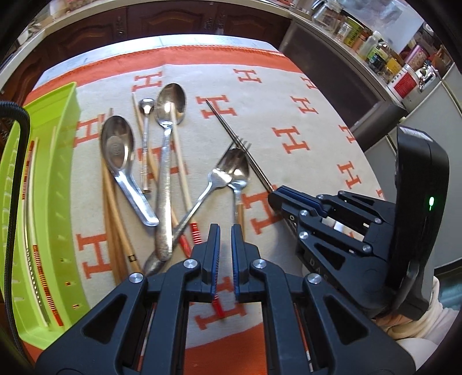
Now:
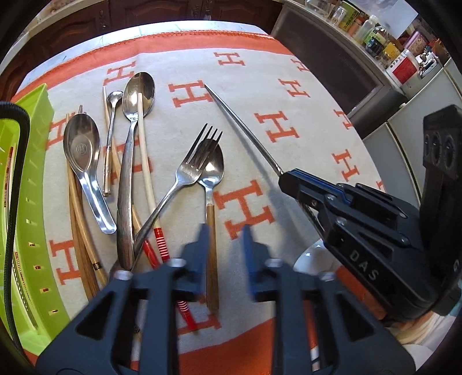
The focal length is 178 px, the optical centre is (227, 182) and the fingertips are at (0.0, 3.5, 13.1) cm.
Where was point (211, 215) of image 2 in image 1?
[241, 213]
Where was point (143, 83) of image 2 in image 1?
[176, 94]
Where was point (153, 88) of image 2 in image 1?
[185, 100]
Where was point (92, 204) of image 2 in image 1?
[131, 199]
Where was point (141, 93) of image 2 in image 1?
[173, 103]
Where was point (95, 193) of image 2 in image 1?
[134, 190]
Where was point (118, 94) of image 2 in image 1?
[150, 102]
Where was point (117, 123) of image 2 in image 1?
[150, 128]
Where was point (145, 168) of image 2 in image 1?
[181, 171]
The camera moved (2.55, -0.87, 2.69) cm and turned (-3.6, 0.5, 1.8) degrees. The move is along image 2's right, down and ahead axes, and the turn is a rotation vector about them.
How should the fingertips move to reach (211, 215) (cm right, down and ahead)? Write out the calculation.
Same point in image 1: (241, 213)
Lens distortion: small
Corrected for the turn = (241, 213) rotated by (3.6, -0.5, -1.8) degrees = (240, 201)
Disparity in x = 240 - 211 = 29 px
Pixels from centre = 240 - 227 = 13 px
Depth = (focal length * move right - pixels from centre * move ahead) / disparity = (178 * 2.55 - 13 * 2.69) / 29 = (453.9 - 34.97) / 29 = 418.93 / 29 = 14.4 cm
Right of the camera = (x - centre x) * depth / focal length = (211 - 227) * 14.4 / 178 = -1.3 cm
Down from the camera = (y - centre y) * depth / focal length = (215 - 182) * 14.4 / 178 = 2.7 cm
From the fingertips = (right, down, depth) - fingertips = (-1.3, 2.7, 14.4) - (0.0, 3.5, 13.1) = (-1.3, -0.8, 1.3) cm
Between the fingers? no
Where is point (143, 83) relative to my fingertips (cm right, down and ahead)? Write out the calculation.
Same point in image 1: (176, 94)
Lens distortion: too large to triangulate
Depth: about 16.6 cm
Right of the camera: about -9.6 cm
Down from the camera: about -11.4 cm
From the fingertips = (right, down, depth) - fingertips = (-9.6, -11.4, 16.6) - (0.0, 3.5, 13.1) = (-9.6, -14.9, 3.5) cm
Between the fingers? no
